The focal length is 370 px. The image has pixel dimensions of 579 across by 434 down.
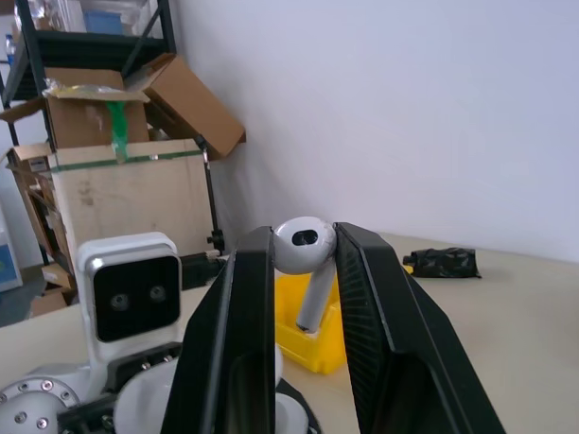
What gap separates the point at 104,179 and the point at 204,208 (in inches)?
11.73

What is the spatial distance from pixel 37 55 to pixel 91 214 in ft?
1.72

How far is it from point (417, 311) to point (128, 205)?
1055 mm

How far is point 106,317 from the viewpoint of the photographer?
0.17 m

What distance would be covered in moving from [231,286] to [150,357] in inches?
5.95

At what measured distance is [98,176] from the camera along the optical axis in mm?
960

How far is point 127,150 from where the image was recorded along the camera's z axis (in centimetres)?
99.3

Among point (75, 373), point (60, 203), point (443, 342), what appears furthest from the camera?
point (60, 203)

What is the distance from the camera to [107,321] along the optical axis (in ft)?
0.58

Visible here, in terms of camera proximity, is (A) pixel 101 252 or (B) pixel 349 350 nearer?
(B) pixel 349 350

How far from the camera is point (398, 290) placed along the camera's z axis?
0.07 metres

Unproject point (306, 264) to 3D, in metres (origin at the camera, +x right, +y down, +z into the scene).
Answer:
(0.004, 0.012, 0.098)

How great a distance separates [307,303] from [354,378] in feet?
0.13

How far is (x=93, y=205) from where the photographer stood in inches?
37.79

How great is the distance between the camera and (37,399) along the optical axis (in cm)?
20.6

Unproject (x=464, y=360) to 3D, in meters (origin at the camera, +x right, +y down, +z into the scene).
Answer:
(0.029, 0.023, 0.060)

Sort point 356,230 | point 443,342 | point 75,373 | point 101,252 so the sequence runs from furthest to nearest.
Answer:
point 75,373 > point 101,252 > point 356,230 > point 443,342

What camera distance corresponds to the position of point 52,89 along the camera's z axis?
90.8cm

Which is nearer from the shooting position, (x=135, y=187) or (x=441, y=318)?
(x=441, y=318)

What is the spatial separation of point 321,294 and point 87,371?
18.6 cm

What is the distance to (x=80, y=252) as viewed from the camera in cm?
17.5

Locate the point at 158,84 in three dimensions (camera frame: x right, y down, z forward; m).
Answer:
(-0.369, -0.374, 1.035)

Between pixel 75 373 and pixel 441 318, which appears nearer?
pixel 441 318
